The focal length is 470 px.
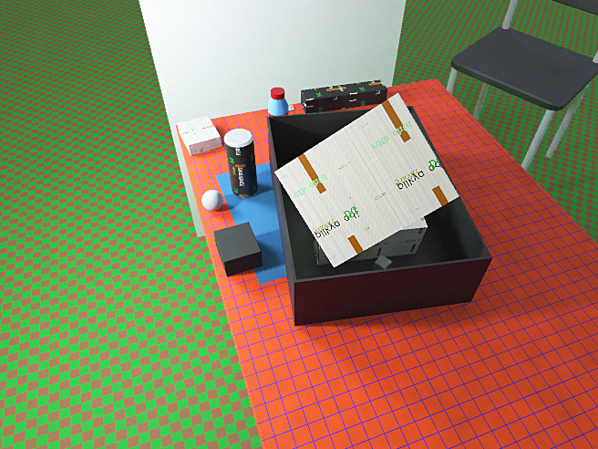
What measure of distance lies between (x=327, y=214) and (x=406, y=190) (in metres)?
0.117

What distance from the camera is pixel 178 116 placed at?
1365mm

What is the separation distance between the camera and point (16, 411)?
133.0 centimetres

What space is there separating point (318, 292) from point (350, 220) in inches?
4.56

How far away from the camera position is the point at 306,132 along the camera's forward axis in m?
0.965

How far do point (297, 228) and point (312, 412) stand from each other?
343 millimetres

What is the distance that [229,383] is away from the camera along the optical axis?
1.376 meters

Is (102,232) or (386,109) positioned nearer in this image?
(386,109)

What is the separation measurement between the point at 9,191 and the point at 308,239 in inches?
61.54

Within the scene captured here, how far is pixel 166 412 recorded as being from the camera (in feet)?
4.337

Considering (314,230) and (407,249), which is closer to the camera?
(314,230)

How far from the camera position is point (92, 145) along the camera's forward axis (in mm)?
2102

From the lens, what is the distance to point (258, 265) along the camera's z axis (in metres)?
0.824

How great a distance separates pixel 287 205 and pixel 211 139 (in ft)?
0.796

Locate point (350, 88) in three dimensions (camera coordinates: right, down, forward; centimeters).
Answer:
(12.6, -33.0, 114.2)

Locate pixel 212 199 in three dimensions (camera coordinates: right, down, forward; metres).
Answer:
(-0.161, -0.047, 0.893)

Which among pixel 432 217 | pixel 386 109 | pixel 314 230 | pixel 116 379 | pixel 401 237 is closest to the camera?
pixel 386 109

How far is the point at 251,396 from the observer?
0.677 meters

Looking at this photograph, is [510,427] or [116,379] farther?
[116,379]

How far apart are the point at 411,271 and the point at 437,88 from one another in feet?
2.328

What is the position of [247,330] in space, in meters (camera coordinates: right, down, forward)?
(-0.081, 0.168, 0.747)

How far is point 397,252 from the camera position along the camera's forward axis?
83.3cm

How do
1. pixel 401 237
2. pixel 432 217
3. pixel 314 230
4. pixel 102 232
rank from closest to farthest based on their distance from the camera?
pixel 314 230 < pixel 401 237 < pixel 432 217 < pixel 102 232
